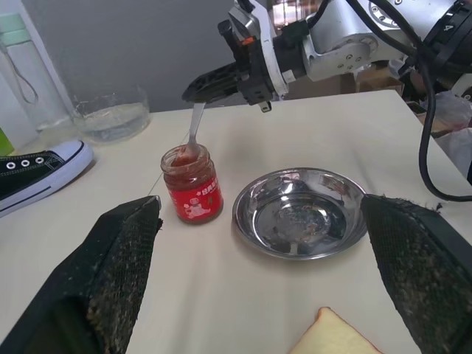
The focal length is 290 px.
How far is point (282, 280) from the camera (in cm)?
25.8
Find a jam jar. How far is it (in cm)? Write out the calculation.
Location: (190, 178)
Edges: (182, 145), (201, 222)
Size in the image = sqrt((201 - 182)^2 + (222 - 145)^2) = 79 px
Physical size ≈ 8.9 cm
Depth = focal length * physical size / size in the image = 290 * 8.9 / 79 = 32.7 cm
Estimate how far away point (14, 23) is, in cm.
51.0
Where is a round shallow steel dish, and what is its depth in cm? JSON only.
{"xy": [300, 214], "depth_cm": 31.7}
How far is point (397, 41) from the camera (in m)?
0.23
